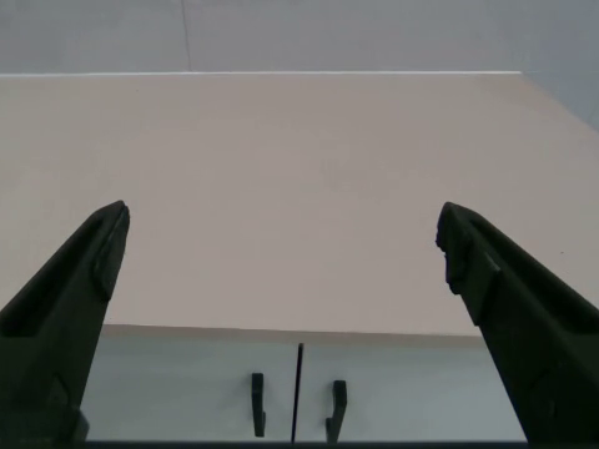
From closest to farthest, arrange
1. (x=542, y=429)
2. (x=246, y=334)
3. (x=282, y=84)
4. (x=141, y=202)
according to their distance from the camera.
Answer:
(x=542, y=429) < (x=246, y=334) < (x=141, y=202) < (x=282, y=84)

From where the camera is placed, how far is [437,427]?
47.0cm

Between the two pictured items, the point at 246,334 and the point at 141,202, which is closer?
the point at 246,334

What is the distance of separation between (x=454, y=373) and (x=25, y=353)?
0.401 metres

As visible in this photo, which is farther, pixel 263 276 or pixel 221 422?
pixel 221 422

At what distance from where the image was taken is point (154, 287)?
362 mm

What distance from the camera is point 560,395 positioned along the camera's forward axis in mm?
78

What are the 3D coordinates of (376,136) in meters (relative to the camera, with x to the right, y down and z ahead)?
(0.103, -0.120, 0.573)

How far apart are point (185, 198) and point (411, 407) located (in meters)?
0.330

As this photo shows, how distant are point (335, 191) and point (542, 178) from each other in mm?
252

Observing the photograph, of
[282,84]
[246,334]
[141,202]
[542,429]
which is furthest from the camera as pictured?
[282,84]

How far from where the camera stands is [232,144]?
21.28 inches

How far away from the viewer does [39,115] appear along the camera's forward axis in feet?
1.900

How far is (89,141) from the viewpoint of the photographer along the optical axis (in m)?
0.530

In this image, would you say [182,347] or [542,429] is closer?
[542,429]

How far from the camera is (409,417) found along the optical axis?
45.9 cm

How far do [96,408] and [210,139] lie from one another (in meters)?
0.368

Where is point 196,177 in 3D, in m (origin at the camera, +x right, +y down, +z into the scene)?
(-0.124, -0.056, 0.482)

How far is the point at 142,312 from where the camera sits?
0.343 m

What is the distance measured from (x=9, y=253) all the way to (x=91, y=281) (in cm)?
37.4

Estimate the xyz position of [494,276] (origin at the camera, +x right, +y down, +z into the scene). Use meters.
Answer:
(0.044, 0.012, 0.099)

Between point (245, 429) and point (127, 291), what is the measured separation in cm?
25.7

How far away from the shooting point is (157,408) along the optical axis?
46.7 cm
